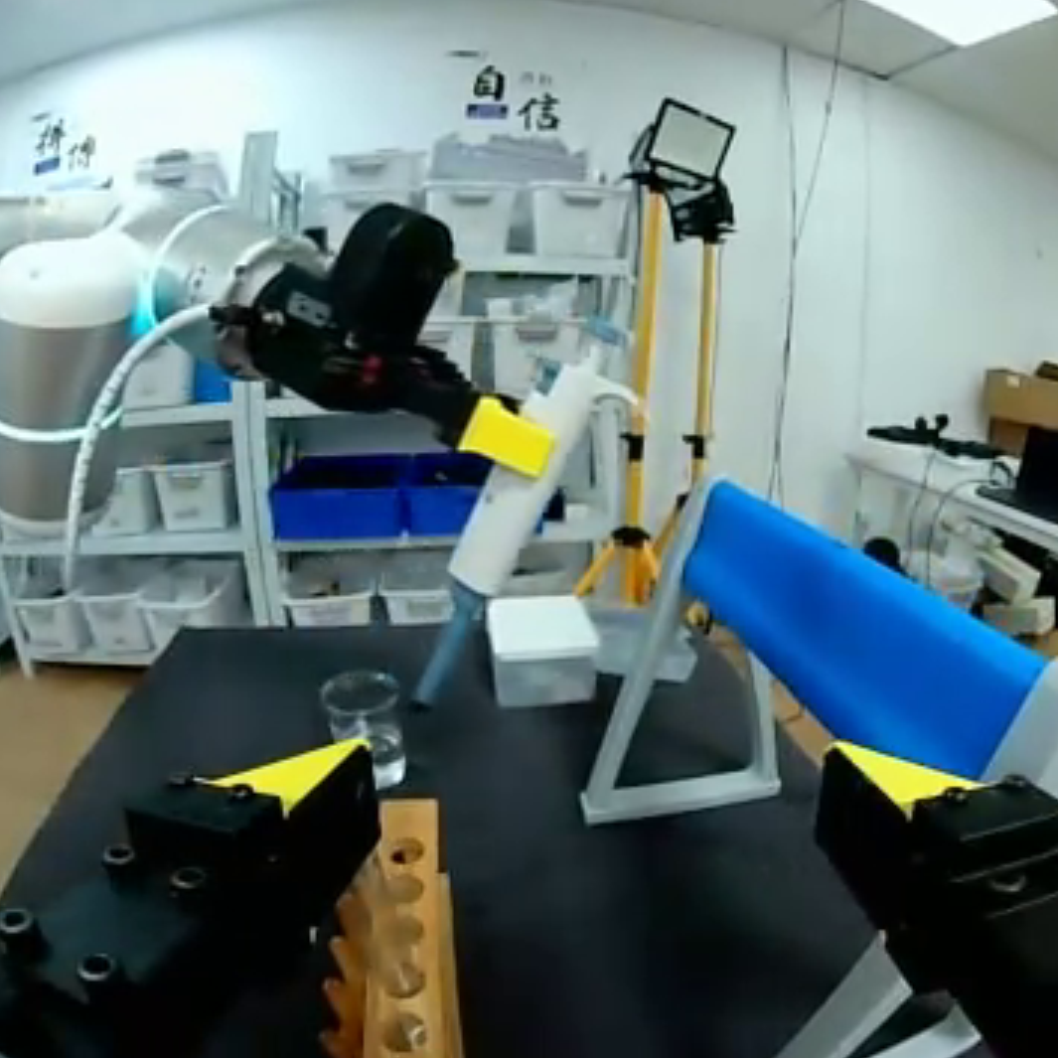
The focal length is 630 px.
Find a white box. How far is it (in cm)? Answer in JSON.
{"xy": [540, 636], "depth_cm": 62.3}
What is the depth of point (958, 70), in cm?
199.2
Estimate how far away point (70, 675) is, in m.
1.716
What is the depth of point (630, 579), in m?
1.970
